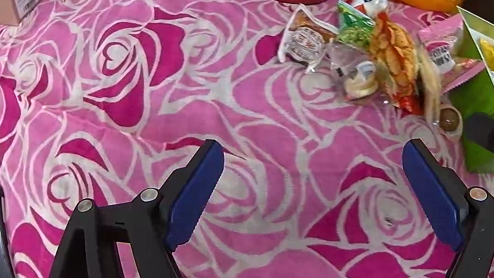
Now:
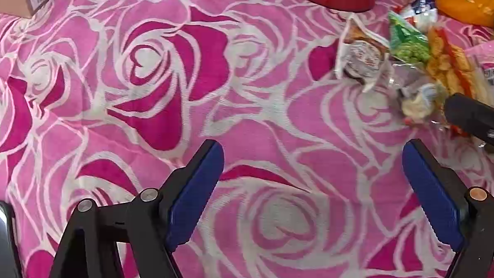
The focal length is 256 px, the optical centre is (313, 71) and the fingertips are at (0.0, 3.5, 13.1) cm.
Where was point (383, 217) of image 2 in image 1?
[323, 187]
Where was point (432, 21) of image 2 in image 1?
[383, 8]
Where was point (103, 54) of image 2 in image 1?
[80, 51]
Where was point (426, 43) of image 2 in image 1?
[372, 27]
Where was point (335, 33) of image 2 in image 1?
[283, 23]
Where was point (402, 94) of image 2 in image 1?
[341, 73]
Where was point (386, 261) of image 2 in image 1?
[328, 231]
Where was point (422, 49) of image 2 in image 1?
[369, 33]
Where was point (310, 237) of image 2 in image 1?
[250, 203]
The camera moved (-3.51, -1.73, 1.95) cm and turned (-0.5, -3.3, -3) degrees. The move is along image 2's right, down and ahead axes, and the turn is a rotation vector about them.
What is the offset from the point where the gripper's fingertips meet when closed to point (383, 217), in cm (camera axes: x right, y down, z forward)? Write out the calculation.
Same point in image 1: (323, 187)
Lens distortion: too large to triangulate
Estimated depth ≈ 14.9 cm
Right of the camera ≈ 4.8 cm
Down from the camera ≈ 9.8 cm
From the fingertips = (right, down, depth) − fingertips = (4.8, 9.8, 14.9) − (0.0, 3.5, 13.1) = (4.8, 6.3, 1.8) cm
If I closed now, would that point be between the fingertips? no
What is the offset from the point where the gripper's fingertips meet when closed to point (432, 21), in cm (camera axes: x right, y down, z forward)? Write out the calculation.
Same point in image 1: (383, 8)
Lens distortion: too large to triangulate
Estimated depth ≈ 29.3 cm
Right of the camera ≈ 15.0 cm
Down from the camera ≈ -6.3 cm
From the fingertips = (right, down, depth) − fingertips = (15.0, -6.3, 29.3) − (0.0, 3.5, 13.1) = (15.0, -9.8, 16.2) cm
If I closed now, would that point be between the fingertips? no
